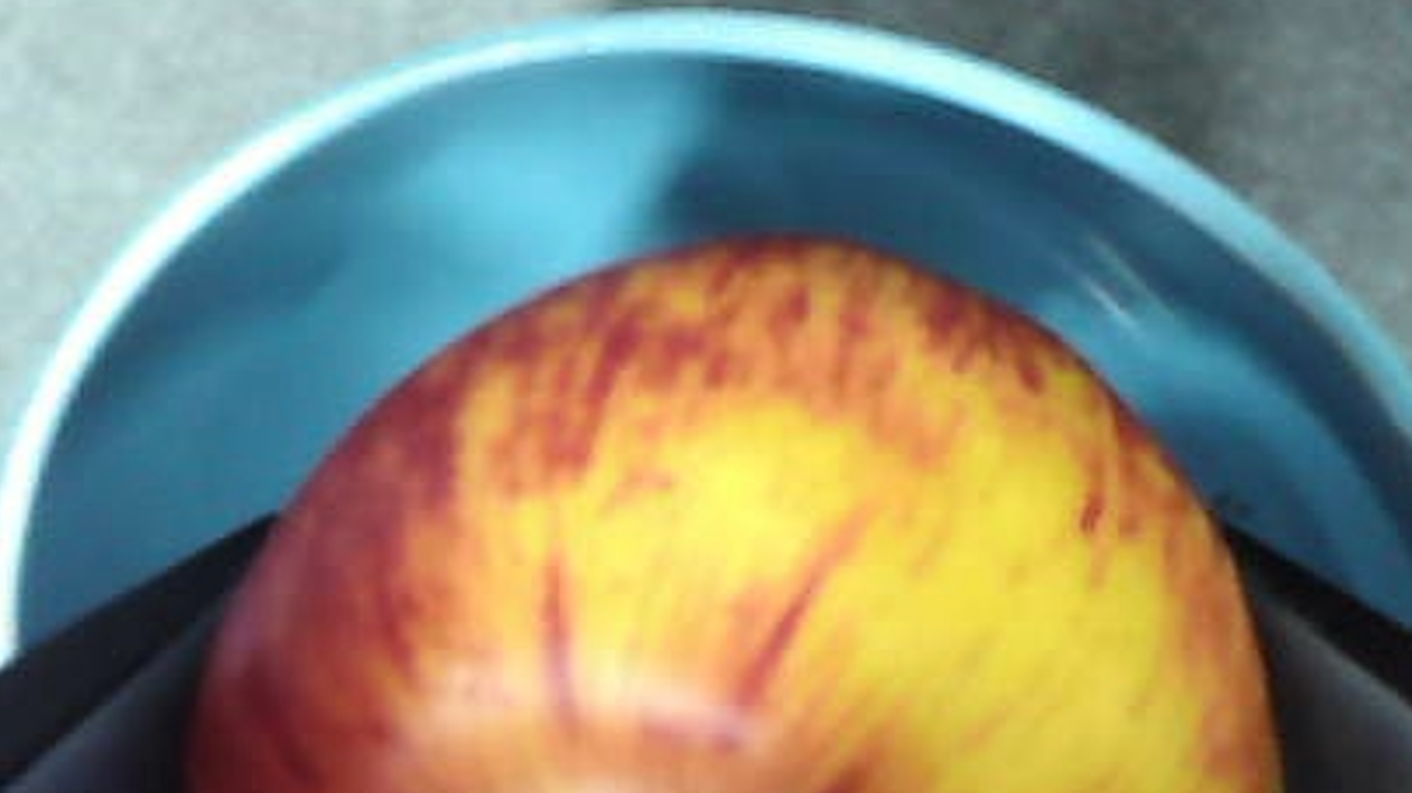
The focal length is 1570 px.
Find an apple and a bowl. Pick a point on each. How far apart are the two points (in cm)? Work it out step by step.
Apple: pixel (753, 609), depth ≈ 8.3 cm
Bowl: pixel (512, 162), depth ≈ 15.0 cm
Difference across the image ≈ 3.6 cm
Depth difference = 15.0 - 8.3 = 6.7 cm
Total distance = √(difference across the image² + depth difference²) = √(3.6² + 6.7²) = 7.6 cm
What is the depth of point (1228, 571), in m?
0.100
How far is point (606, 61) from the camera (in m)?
0.108
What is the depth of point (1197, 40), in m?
0.155
